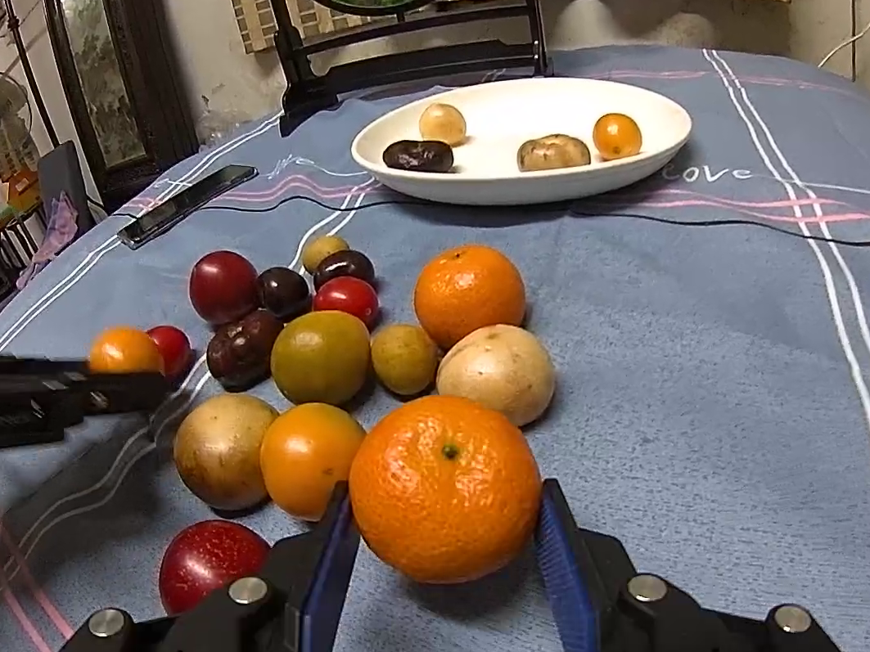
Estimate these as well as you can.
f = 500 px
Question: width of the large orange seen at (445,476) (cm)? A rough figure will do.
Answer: 4 cm

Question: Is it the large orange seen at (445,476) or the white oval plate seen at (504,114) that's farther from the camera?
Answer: The white oval plate

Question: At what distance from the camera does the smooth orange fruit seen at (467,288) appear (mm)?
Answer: 190 mm

